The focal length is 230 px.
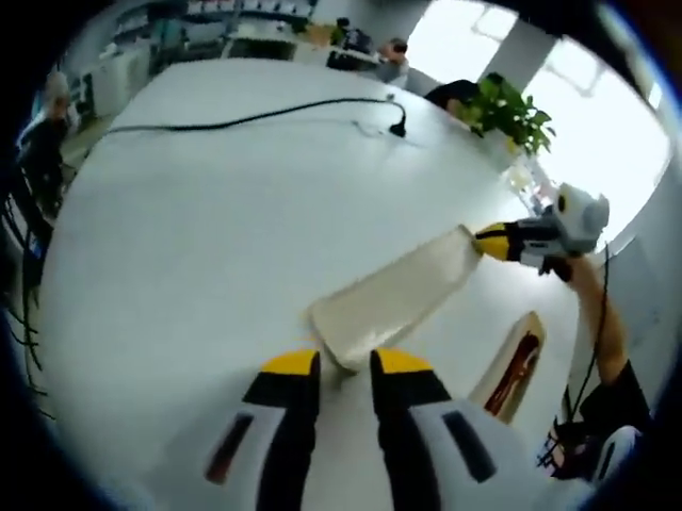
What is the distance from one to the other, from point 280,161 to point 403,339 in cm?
20.7

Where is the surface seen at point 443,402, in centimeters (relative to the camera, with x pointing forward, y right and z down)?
(6.0, 3.4, 5.3)

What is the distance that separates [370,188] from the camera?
241 millimetres

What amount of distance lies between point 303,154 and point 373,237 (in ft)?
0.427

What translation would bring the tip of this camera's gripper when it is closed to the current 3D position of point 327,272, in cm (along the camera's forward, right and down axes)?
(3.8, -1.2, -3.7)

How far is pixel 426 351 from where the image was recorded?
15.3 centimetres

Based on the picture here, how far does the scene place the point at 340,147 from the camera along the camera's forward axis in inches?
10.81

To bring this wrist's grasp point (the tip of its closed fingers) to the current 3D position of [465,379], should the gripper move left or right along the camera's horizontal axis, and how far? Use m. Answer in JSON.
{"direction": "right", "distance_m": 0.103}

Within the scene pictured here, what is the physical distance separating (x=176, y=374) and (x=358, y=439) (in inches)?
4.54

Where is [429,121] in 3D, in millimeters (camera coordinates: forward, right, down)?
(608, 273, -434)

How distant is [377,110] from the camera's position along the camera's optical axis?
45.8 centimetres

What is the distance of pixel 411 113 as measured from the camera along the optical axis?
57.7 cm

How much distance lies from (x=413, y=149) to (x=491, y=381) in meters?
0.387

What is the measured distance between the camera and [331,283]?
0.518 ft

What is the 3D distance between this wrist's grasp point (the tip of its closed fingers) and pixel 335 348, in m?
0.014

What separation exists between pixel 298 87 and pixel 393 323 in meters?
0.510

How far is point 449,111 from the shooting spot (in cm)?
94.6

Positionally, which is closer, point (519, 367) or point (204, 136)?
point (519, 367)

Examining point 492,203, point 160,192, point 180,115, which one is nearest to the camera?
point 160,192

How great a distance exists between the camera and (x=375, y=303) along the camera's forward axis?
161mm

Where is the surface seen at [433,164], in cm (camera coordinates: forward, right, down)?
(36.6, 15.8, -16.3)

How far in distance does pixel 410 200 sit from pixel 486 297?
147 millimetres

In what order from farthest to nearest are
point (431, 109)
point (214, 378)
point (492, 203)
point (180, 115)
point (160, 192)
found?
point (431, 109) → point (492, 203) → point (180, 115) → point (160, 192) → point (214, 378)

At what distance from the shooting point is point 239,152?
20.3 cm

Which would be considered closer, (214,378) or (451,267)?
(214,378)

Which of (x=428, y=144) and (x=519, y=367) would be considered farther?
(x=428, y=144)

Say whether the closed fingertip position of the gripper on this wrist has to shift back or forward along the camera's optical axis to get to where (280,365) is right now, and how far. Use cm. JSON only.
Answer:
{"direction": "back", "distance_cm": 3.6}
